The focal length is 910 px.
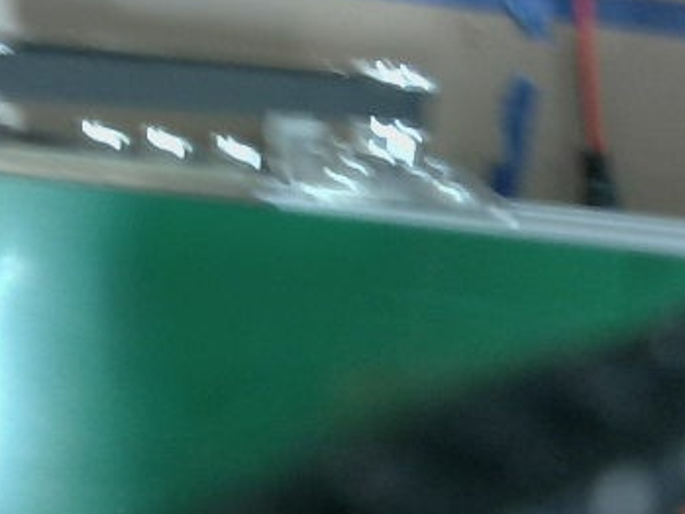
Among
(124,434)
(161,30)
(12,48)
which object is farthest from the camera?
(161,30)

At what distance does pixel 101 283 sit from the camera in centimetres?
19.6

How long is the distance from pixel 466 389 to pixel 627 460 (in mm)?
81

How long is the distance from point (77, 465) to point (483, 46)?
0.16 m

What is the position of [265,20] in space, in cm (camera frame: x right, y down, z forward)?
(-2.1, -6.6, 25.0)

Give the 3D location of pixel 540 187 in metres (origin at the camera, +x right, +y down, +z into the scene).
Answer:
(0.058, -0.021, 0.273)

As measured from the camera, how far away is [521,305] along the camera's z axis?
208 mm

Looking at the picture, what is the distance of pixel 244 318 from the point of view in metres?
0.20

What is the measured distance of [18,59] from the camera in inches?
7.22

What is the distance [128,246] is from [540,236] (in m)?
0.09

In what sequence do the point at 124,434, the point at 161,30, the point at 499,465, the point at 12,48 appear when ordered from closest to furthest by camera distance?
the point at 499,465 → the point at 12,48 → the point at 124,434 → the point at 161,30

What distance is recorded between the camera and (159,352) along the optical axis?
20.2 centimetres

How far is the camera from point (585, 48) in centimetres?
26.1

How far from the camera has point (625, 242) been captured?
206 millimetres

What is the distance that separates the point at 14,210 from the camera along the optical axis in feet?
0.62

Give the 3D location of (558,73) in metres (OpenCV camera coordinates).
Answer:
(0.061, -0.052, 0.263)

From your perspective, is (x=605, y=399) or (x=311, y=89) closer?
(x=605, y=399)

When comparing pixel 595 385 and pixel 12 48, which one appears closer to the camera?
pixel 595 385

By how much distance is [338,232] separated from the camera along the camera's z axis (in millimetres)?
197

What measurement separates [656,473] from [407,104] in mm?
112

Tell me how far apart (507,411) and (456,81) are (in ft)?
0.47

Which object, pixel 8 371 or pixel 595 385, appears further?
pixel 8 371

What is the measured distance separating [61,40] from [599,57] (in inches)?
5.98
